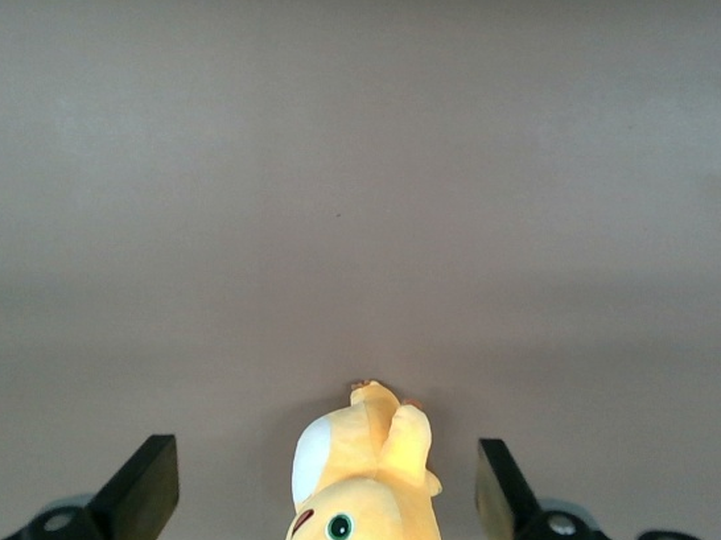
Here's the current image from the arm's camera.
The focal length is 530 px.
Which is nearer to the camera, would you say: the spot at (410, 516) or the spot at (318, 277)? Reply in plain English. Answer: The spot at (410, 516) is nearer the lens.
Distance of the spot at (646, 155) from the lens? Reply in plain English. Answer: 52.3 cm.
Depth estimate for the spot at (244, 325), please. Reply in plain English. Answer: Somewhere near 55.3 cm.
I'd like the distance from the camera to the spot at (486, 172). Reply in plain English. Answer: I'd say 52.5 cm.
Guess how far the spot at (561, 502) is from the lens. Reply in plain English. Answer: About 60.2 cm.
